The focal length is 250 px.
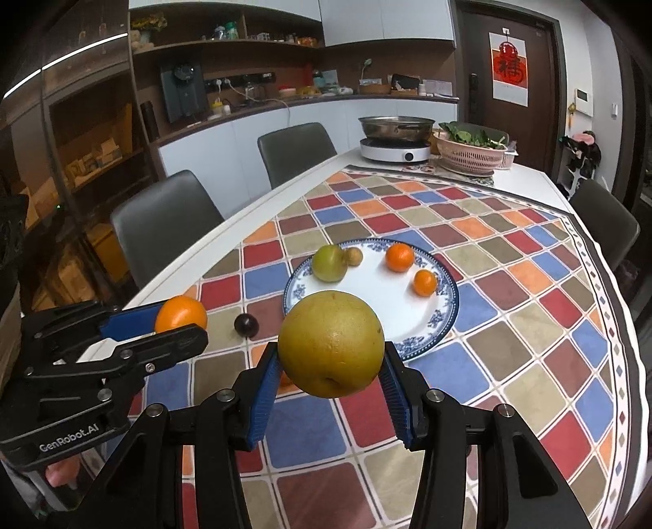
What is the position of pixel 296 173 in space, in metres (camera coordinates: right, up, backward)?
(-0.129, 0.408, -0.891)

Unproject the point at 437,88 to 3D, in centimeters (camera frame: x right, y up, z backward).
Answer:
(85.0, 151.3, -141.3)

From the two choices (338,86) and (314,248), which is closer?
(314,248)

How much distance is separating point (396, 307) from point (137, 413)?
0.35m

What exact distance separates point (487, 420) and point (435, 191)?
59.1 cm

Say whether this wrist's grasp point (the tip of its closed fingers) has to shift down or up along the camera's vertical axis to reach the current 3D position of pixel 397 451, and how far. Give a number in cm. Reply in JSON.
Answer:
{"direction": "down", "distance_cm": 10.9}

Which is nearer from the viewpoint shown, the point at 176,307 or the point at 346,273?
the point at 176,307

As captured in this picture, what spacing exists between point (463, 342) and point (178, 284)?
43.7 cm

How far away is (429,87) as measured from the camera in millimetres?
1438

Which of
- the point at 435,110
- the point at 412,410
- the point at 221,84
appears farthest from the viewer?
the point at 435,110

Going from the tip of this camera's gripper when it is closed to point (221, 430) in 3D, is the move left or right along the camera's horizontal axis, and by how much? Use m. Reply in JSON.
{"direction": "left", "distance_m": 0.032}

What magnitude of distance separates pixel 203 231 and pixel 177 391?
0.70m

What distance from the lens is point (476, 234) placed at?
0.39 metres

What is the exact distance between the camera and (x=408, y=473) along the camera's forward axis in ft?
0.51

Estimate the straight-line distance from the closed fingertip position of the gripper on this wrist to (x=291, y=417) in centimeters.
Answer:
12.5

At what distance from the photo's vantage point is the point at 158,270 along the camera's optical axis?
0.70 meters

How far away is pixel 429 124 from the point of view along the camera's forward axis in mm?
638

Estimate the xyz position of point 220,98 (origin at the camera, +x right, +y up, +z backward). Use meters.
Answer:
(-0.678, 1.130, -1.140)

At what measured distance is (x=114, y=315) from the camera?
0.11 meters

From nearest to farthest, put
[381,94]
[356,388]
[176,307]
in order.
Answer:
1. [356,388]
2. [176,307]
3. [381,94]

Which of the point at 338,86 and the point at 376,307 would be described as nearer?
the point at 376,307

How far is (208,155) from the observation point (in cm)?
89.3

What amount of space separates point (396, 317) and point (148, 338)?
247mm

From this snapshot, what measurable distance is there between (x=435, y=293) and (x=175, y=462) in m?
0.30

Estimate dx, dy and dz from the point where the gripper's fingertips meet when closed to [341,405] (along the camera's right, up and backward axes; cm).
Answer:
(0.9, -7.9, -8.3)

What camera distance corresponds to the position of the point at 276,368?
0.10m

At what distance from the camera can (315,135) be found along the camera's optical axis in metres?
0.94
